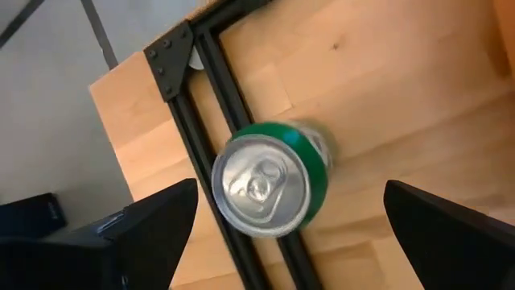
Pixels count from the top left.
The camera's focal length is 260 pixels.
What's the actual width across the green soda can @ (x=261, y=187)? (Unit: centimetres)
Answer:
The true width of the green soda can @ (x=261, y=187) is 6.5 cm.
